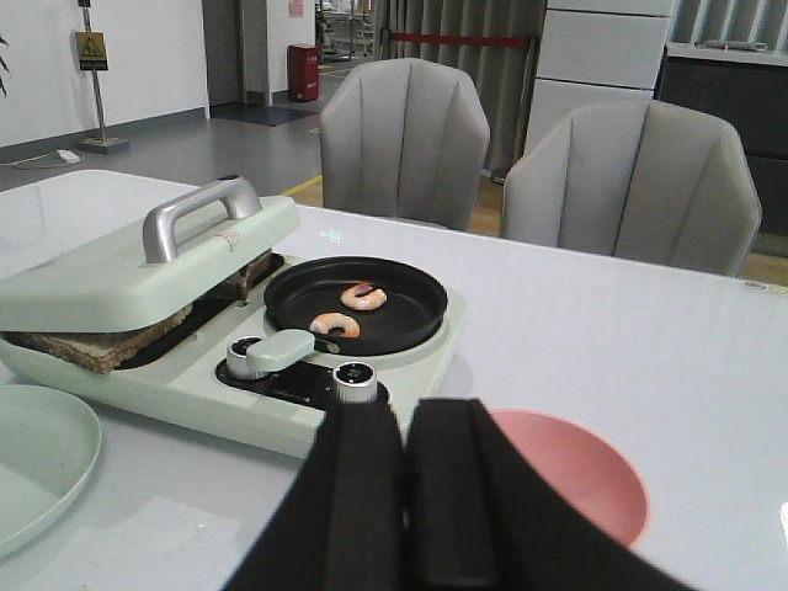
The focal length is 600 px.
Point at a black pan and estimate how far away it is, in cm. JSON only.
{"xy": [400, 312], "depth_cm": 56.5}
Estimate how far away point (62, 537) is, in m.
0.379
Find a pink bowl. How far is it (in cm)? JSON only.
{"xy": [579, 482], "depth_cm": 41.9}
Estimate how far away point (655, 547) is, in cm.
40.1
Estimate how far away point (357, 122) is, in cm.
178.2
